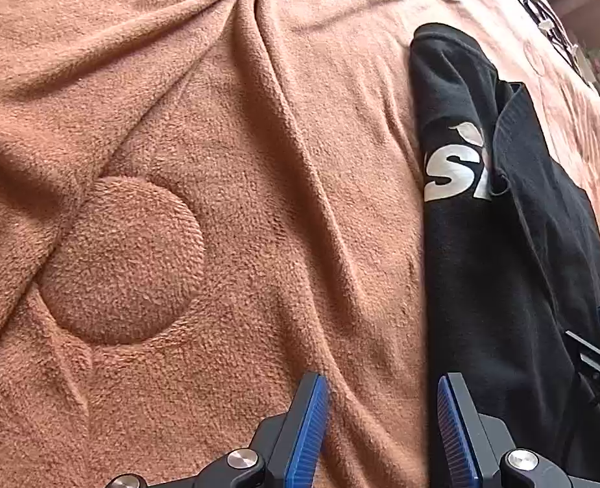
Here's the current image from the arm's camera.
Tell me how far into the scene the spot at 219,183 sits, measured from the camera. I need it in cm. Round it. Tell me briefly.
The spot at 219,183 sits 14 centimetres from the camera.

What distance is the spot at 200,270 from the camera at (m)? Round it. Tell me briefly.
The spot at 200,270 appears at a camera distance of 0.13 metres.

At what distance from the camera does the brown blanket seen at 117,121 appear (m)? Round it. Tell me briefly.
The brown blanket seen at 117,121 has a depth from the camera of 0.12 metres.

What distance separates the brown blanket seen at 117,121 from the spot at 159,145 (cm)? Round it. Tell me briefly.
Straight-line distance, the brown blanket seen at 117,121 to the spot at 159,145: 2 centimetres.

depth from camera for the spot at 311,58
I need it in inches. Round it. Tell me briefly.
The range from the camera to the spot at 311,58 is 8 inches.

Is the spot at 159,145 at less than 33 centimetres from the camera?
yes

